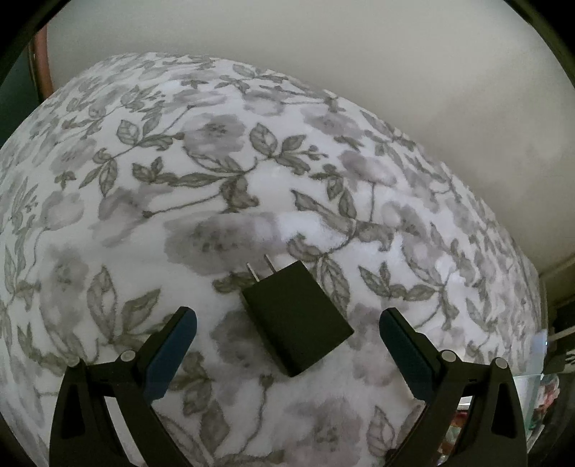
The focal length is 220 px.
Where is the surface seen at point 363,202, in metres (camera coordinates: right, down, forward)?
(0.068, -0.039, 0.183)

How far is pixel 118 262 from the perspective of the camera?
0.374 feet

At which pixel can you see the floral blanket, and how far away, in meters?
[215, 172], 0.161 meters

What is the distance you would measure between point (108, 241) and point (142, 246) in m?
0.03

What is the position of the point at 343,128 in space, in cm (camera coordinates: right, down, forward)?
(6.7, -14.0, 22.8)

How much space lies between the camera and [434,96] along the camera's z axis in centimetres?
22.5

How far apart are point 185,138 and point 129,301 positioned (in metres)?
0.15

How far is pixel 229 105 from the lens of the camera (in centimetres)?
20.2

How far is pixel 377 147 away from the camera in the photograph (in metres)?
0.23

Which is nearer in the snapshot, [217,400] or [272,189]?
[217,400]

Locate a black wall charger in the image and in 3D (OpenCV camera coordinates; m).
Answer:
(295, 317), at (0.004, 0.035, 0.105)

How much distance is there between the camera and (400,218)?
0.19 metres

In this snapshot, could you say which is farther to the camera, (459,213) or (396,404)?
(459,213)

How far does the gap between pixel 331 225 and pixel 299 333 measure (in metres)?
0.09

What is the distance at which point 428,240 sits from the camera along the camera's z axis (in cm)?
18.9

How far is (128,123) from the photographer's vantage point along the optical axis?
0.539ft

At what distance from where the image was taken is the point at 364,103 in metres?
0.29

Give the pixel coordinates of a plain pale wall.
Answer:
(359,54)

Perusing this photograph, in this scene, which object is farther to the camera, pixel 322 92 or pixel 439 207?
pixel 322 92

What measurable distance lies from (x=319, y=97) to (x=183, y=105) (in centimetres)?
17.6
